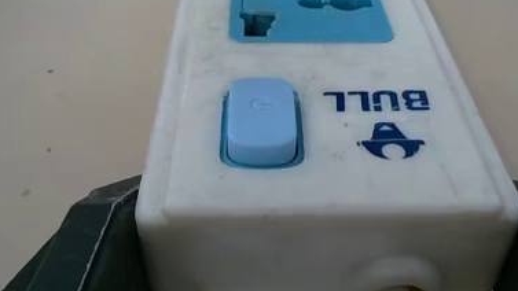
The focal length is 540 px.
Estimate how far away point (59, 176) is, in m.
0.132
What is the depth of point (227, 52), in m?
0.103
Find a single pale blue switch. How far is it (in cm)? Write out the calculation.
Position in the image: (261, 124)
Opposite edges: (221, 123), (300, 123)
Apparent span = 300 - 221 = 79 px
Actual span ≈ 1.2 cm
Distance = focal length × actual span / apparent span = 540 × 1.2 / 79 = 8.2 cm
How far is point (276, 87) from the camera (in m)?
0.089
